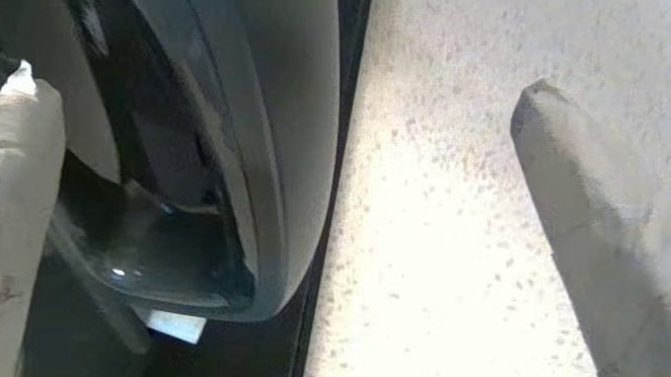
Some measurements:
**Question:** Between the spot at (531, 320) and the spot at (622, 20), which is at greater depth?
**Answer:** The spot at (622, 20) is further away.

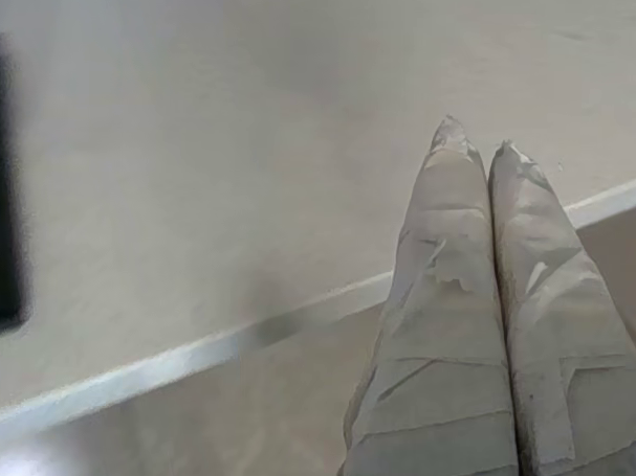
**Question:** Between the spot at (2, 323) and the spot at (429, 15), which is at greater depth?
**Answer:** The spot at (429, 15) is further away.

